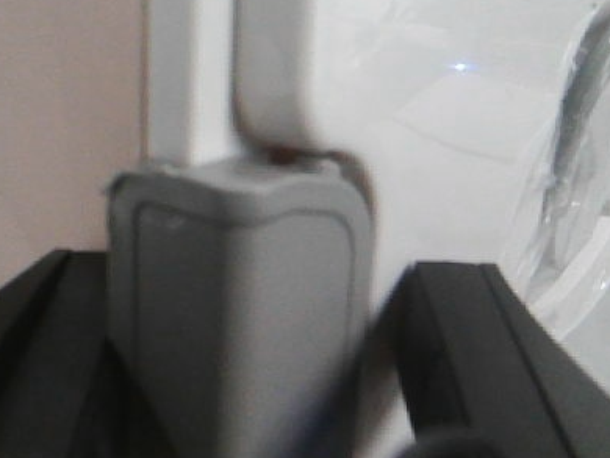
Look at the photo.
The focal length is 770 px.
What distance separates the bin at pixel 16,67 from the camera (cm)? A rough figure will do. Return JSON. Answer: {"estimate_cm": 11}
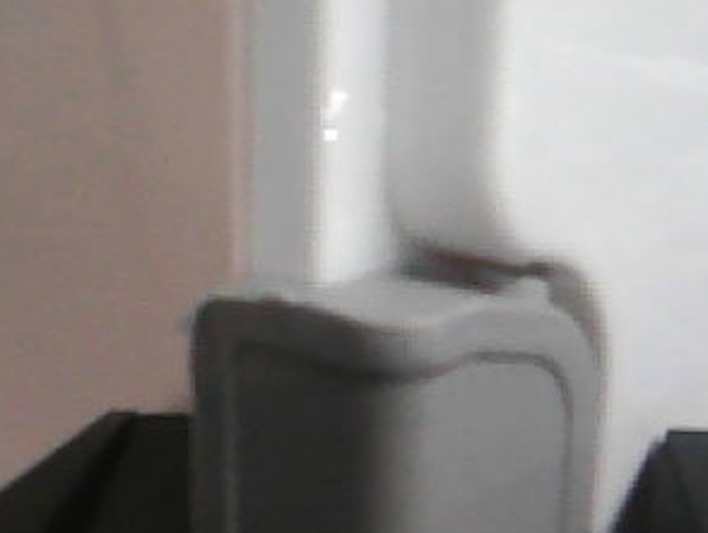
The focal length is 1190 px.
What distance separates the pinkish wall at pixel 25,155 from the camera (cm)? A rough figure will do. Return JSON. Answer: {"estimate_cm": 12}
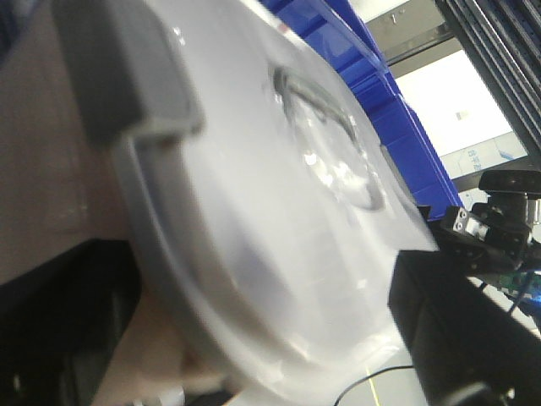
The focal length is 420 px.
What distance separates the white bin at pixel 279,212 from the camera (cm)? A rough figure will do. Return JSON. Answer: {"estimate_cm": 15}
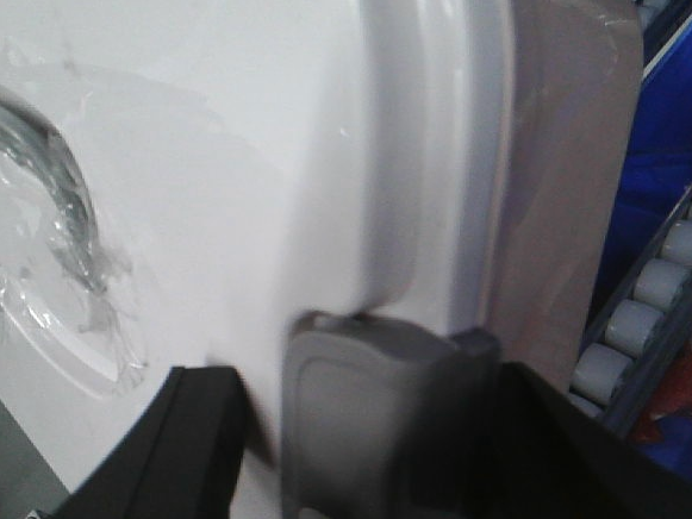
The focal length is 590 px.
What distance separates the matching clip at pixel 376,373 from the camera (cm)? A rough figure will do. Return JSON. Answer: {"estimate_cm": 8}
